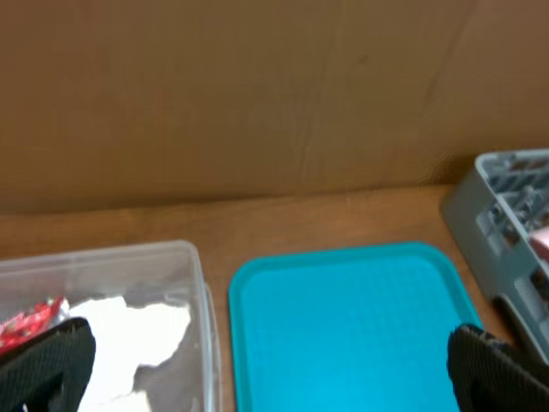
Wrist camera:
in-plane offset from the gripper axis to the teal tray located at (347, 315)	Right: 9 centimeters and down: 25 centimeters
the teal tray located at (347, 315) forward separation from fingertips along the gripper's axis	29 centimeters
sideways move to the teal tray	Right: 9 centimeters
